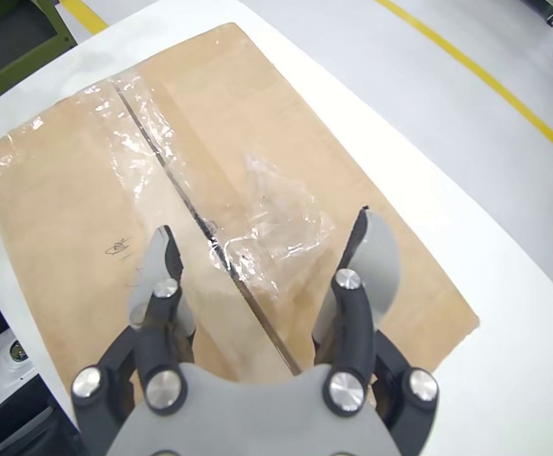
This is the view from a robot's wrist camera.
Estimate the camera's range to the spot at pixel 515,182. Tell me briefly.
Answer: Looks like 1136 millimeters.
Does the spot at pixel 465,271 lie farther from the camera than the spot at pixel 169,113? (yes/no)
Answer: yes
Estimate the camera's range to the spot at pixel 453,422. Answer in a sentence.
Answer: The camera is 295 millimeters from the spot at pixel 453,422.
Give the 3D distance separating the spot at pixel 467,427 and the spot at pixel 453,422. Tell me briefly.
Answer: Roughly 22 millimeters.
